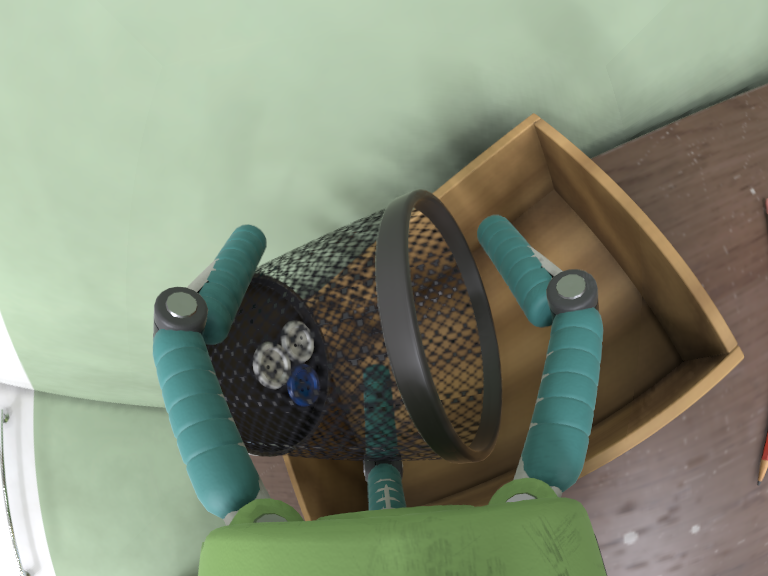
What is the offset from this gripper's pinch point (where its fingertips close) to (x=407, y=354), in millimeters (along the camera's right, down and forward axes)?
(8, 10, -70)

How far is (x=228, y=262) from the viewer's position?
0.293ft

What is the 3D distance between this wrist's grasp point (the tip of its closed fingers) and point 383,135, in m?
0.097

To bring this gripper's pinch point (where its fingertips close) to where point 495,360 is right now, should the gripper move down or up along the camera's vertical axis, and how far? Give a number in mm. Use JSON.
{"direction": "down", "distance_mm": 26}

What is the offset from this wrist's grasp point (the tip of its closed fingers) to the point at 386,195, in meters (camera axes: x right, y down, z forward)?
(0.006, -0.066, 0.090)

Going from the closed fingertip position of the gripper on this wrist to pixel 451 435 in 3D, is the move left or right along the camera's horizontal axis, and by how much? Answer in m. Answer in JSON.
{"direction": "right", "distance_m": 0.018}

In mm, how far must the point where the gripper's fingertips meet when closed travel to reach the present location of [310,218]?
121

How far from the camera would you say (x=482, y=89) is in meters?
0.147

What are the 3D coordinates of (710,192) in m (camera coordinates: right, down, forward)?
(0.212, -0.062, 0.131)

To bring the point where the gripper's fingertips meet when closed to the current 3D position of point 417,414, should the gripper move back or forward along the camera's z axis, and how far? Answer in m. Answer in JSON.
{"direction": "back", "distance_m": 0.068}

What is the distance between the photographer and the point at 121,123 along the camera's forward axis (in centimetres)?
11.5

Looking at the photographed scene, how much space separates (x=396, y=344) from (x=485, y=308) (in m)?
0.079

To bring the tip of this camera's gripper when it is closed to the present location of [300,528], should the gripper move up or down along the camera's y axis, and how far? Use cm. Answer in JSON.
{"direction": "down", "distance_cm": 2.7}

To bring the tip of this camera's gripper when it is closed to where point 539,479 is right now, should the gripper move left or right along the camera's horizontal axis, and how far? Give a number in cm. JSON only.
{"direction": "right", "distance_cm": 3.4}

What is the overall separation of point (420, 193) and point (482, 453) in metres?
0.072

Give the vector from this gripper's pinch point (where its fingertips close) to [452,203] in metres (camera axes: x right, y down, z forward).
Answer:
(0.041, -0.048, 0.040)

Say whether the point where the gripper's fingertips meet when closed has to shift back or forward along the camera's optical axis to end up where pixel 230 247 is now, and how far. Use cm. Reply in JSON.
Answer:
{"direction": "back", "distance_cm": 3.4}

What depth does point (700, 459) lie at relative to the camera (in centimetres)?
10.5

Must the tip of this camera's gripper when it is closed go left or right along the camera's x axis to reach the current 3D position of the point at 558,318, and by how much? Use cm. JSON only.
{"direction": "right", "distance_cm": 4.7}

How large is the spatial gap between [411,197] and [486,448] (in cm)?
7.1
